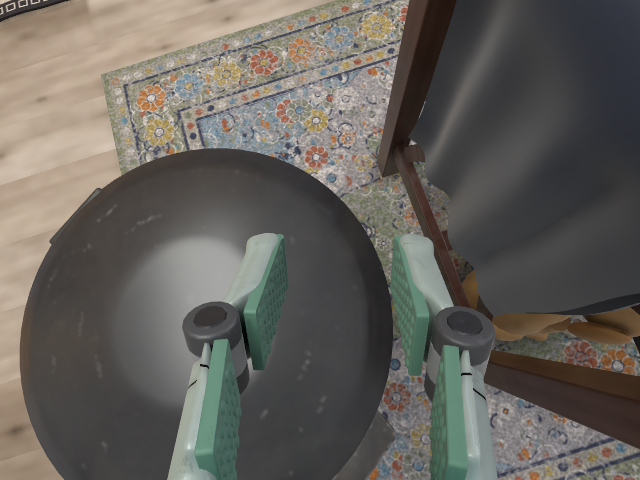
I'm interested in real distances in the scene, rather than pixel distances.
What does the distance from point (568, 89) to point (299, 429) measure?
0.291 metres

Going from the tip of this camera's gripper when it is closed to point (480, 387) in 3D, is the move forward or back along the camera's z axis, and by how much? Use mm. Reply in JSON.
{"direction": "back", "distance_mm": 44}

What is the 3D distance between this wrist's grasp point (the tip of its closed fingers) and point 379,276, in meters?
0.210

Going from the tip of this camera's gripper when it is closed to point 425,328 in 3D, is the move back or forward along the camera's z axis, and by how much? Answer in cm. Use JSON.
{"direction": "back", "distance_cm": 3.1}

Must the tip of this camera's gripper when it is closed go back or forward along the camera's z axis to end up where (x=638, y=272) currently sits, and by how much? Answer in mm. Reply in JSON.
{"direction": "forward", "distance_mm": 70}

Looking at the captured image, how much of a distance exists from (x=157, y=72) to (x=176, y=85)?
7.6 cm

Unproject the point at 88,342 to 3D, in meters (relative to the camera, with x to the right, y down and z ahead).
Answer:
(-0.193, 0.085, 0.319)

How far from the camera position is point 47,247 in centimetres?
104.4

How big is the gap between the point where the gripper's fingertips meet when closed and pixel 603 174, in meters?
0.177

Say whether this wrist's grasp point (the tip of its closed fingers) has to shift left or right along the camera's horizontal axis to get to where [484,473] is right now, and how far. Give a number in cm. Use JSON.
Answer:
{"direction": "right", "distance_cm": 2.5}

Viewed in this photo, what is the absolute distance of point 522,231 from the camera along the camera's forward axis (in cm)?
31.4

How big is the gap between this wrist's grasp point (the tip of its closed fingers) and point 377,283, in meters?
0.206

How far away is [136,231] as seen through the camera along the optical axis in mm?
339

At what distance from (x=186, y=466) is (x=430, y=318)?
0.071 meters

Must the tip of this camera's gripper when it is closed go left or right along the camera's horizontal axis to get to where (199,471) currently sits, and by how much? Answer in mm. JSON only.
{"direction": "left", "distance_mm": 29}

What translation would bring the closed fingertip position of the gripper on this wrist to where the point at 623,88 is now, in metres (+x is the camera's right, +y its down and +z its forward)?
(0.139, -0.088, 0.048)

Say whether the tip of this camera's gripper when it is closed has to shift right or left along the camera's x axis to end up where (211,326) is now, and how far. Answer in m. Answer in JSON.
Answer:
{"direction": "left", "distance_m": 0.034}

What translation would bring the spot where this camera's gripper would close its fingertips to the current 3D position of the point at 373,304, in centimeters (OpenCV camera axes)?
(3.9, 4.0, 19.2)

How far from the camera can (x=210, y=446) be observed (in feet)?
0.238

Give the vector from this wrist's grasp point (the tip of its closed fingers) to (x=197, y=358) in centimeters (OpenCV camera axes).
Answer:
(-3.9, 1.6, -3.5)
